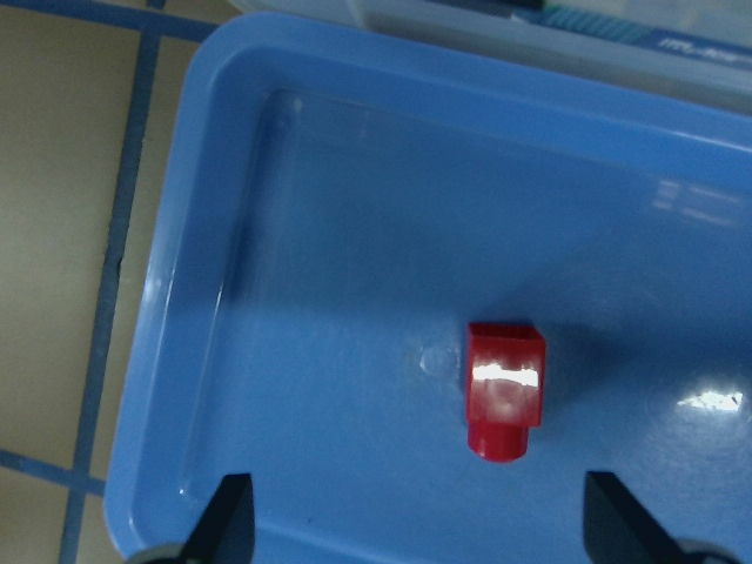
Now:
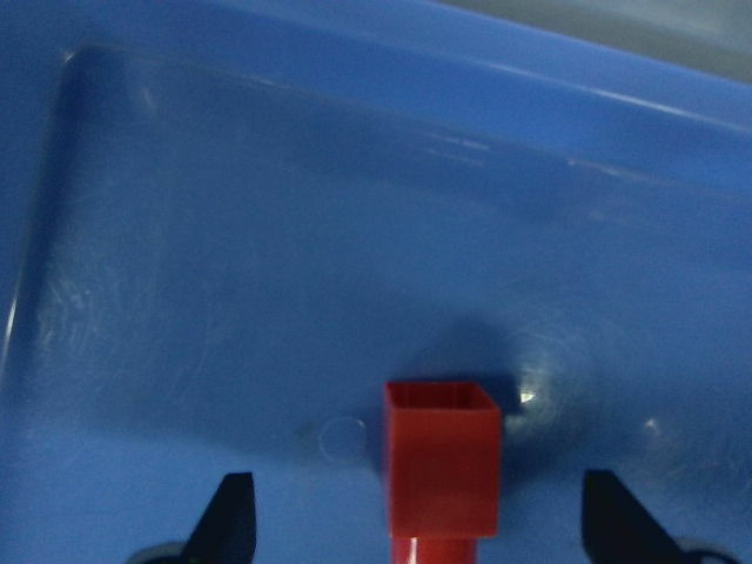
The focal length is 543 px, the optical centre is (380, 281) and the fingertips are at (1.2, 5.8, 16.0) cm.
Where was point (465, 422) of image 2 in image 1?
[522, 347]
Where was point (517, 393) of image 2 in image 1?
[570, 332]
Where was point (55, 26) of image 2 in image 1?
[261, 78]
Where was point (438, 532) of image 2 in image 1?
[500, 420]
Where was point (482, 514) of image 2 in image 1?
[530, 410]
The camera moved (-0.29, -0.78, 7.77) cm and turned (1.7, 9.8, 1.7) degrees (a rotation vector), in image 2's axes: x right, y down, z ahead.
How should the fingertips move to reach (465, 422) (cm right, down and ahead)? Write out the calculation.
Same point in image 1: (522, 347)
Lens distortion: small
Without the rotation = (522, 347) rotated by (-1.7, -9.8, -1.7) degrees = (429, 358)
Shift in y = 358 - 422 = -64 px
Pixels from centre = 358 - 281 = 77 px
Depth = (focal length * move down - pixels from centre * move ahead) / shift = (543 * (-0.78) - 77 * 7.77) / (-64) = (-423.54 - 598.29) / (-64) = -1021.83 / (-64) = 16.0 cm
Right of the camera = (x - centre x) * depth / focal length = (465 - 380) * 16.0 / 543 = 2.5 cm
Down from the camera = (y - centre y) * depth / focal length = (422 - 281) * 16.0 / 543 = 4.2 cm
Offset = (right, down, depth) - fingertips = (2.5, 4.2, 16.0) - (1.2, 5.8, 16.0) = (1.3, -1.6, 0.0) cm
Is that point where the fingertips would close? maybe
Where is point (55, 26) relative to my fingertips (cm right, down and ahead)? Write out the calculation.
Same point in image 1: (261, 78)
Lens distortion: small
Without the rotation = (261, 78) rotated by (-1.7, -9.8, -1.7) degrees = (155, 91)
Shift in x = 155 - 55 = 100 px
Pixels from centre = 155 - 380 = -225 px
Depth = (focal length * move right - pixels from centre * move ahead) / shift = (543 * (-0.29) - (-225) * 7.77) / 100 = (-157.47 - (-1748.25)) / 100 = 1590.78 / 100 = 15.9 cm
Right of the camera = (x - centre x) * depth / focal length = (55 - 380) * 15.9 / 543 = -9.5 cm
Down from the camera = (y - centre y) * depth / focal length = (26 - 281) * 15.9 / 543 = -7.5 cm
Offset = (right, down, depth) - fingertips = (-9.5, -7.5, 15.9) - (1.2, 5.8, 16.0) = (-10.7, -13.3, -0.1) cm
Is that point where the fingertips would close? no
